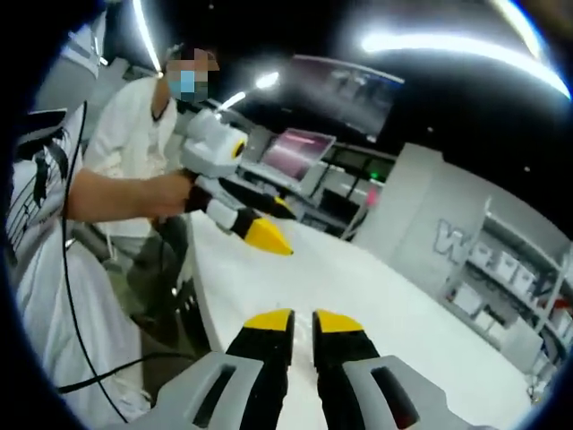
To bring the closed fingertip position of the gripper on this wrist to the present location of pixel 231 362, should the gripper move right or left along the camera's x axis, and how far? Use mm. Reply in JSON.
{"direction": "left", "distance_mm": 38}

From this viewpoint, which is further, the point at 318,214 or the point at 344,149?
the point at 344,149

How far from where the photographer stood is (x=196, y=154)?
0.182 metres

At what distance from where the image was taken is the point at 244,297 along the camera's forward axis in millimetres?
180

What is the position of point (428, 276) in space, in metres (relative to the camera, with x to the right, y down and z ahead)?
(1.440, 0.608, 1.652)

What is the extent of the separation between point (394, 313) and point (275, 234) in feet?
1.085

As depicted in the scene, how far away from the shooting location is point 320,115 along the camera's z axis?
1.798 ft

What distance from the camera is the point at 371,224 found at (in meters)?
2.265

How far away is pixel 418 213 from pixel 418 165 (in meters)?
0.645

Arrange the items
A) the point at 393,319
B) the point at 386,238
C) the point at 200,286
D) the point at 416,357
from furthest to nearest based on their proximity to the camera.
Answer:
the point at 386,238 → the point at 393,319 → the point at 416,357 → the point at 200,286

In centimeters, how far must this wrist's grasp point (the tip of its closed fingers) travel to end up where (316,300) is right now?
13.8

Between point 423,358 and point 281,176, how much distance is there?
622 millimetres

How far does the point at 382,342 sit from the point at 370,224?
2.214 m

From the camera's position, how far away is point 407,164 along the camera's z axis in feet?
6.827

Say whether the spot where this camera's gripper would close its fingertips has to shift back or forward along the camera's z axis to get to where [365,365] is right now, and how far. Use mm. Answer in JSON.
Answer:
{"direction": "back", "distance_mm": 77}

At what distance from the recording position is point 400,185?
6.889 ft

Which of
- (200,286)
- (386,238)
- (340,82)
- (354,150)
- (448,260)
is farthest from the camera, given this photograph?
(354,150)

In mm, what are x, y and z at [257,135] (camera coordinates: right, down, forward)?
(-942, -2008, 4048)

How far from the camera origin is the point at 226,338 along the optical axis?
0.384 feet

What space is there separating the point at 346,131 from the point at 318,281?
459 mm

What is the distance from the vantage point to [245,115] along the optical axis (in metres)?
3.939

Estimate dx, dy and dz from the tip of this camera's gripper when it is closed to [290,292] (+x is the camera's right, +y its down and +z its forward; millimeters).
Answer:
(-21, 40, 111)

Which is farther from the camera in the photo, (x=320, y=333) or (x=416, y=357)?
(x=416, y=357)

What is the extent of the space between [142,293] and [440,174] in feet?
8.967

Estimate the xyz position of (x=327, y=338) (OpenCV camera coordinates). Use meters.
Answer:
(0.014, 0.054, 0.074)

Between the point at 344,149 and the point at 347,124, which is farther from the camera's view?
the point at 344,149

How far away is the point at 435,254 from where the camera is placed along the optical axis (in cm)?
165.1
